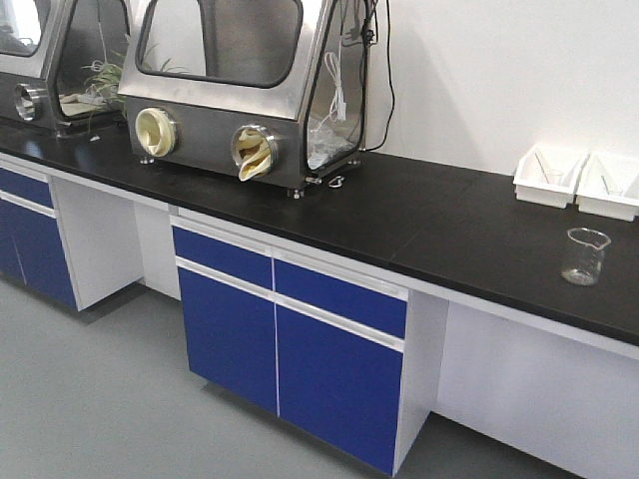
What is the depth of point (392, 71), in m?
1.746
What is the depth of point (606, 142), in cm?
145.2
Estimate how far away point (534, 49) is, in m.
1.486
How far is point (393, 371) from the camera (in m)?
1.305
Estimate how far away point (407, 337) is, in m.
1.294
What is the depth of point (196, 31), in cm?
220.7
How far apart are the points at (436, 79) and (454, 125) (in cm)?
16.8
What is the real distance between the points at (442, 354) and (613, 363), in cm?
48.9
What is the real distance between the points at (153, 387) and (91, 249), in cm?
70.3
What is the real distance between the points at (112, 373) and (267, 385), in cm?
69.0
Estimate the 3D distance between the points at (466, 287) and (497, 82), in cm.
82.8
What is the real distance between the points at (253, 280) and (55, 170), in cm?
102.2
